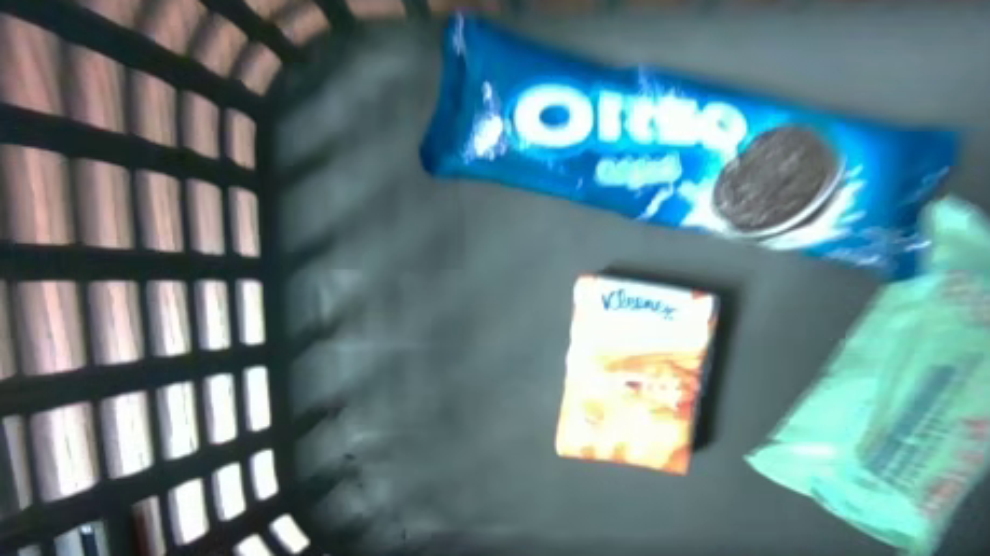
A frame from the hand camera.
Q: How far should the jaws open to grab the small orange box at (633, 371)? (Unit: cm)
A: 5.3cm
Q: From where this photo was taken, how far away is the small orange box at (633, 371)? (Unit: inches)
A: 10.7in
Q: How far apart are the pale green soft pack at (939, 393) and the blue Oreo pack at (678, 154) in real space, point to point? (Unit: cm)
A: 13.7cm
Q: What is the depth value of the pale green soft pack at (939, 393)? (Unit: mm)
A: 271mm
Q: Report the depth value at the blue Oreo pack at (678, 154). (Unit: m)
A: 0.267m
